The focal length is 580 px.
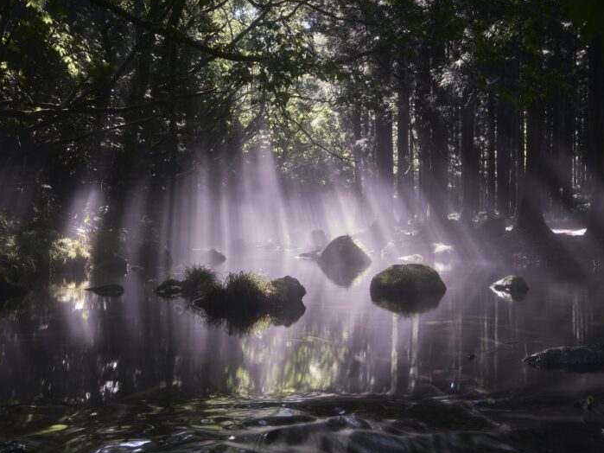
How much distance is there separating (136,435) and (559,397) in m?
4.95

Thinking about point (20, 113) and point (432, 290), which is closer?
point (20, 113)

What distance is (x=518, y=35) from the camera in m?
11.1

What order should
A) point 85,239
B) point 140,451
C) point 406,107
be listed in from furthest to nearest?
point 406,107
point 85,239
point 140,451

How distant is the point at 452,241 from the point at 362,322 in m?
19.0

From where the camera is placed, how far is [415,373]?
855cm

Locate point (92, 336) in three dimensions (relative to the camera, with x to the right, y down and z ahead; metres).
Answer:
(-3.95, 2.07, 10.91)

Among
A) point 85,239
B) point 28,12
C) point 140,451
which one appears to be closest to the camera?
point 140,451

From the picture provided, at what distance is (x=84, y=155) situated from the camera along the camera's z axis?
20483mm

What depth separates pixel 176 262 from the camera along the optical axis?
95.2 feet

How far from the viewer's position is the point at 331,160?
5289 centimetres

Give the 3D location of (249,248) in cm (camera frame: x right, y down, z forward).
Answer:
(-419, 175, 4616)

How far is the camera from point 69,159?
68.5 feet

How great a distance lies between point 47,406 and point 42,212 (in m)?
17.0

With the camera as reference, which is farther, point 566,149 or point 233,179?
point 233,179

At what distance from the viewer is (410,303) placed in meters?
15.7

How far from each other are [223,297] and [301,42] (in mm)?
6540

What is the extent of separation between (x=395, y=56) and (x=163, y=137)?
1083 cm

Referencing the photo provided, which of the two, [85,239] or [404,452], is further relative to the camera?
[85,239]

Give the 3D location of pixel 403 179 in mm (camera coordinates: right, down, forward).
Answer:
(7420, -3429, 42403)

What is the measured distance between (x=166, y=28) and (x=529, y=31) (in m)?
6.47

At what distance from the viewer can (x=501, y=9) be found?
11670mm

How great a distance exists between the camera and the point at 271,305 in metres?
14.7
